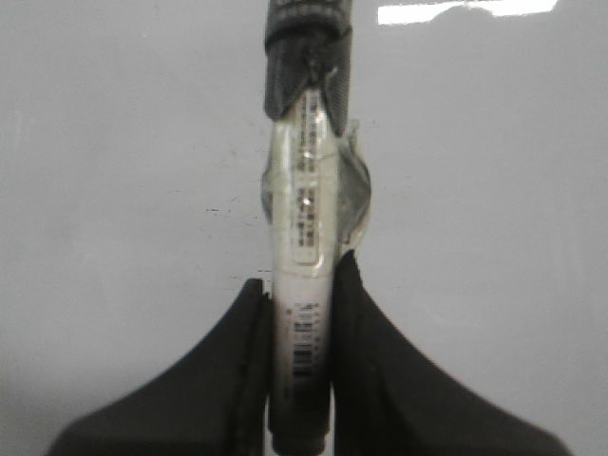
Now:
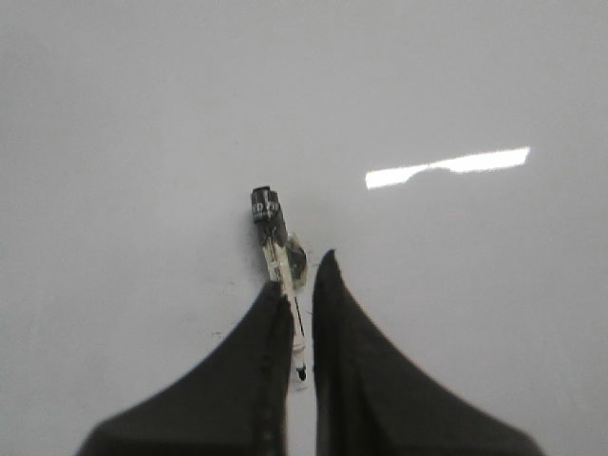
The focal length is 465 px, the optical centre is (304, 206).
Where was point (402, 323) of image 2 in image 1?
[442, 227]
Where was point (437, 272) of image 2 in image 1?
[500, 170]
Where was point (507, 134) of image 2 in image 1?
out of view
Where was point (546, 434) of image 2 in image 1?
[579, 354]
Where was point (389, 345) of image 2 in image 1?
on the gripper
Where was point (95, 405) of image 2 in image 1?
[70, 285]
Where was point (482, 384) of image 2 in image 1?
[521, 299]
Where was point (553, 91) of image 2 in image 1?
out of view
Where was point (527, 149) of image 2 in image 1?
out of view
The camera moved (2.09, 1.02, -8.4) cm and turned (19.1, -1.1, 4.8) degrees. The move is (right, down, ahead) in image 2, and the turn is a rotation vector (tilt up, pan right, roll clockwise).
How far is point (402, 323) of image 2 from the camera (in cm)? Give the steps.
Same point in image 1: (442, 227)
Lens distortion: small
Without the rotation = (442, 227) rotated by (-19.1, 1.1, -4.8) degrees = (470, 378)
Parallax in x = 470 − 402 = 68 px
Pixels from centre = 470 − 304 = 166 px
Depth = (focal length × move right − pixels from centre × move ahead) ÷ parallax = (465 × 2.09 − 166 × (-8.4)) ÷ 68 = (971.85 − (-1394.4)) ÷ 68 = 2366.25 ÷ 68 = 34.8 cm
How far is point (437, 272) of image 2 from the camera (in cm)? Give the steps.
Same point in image 1: (500, 170)
Lens distortion: small
Without the rotation = (500, 170) rotated by (-19.1, 1.1, -4.8) degrees = (518, 310)
Parallax in x = 518 − 437 = 81 px
Pixels from centre = 518 − 304 = 214 px
Depth = (focal length × move right − pixels from centre × move ahead) ÷ parallax = (465 × 2.09 − 214 × (-8.4)) ÷ 81 = (971.85 − (-1797.6)) ÷ 81 = 2769.45 ÷ 81 = 34.2 cm
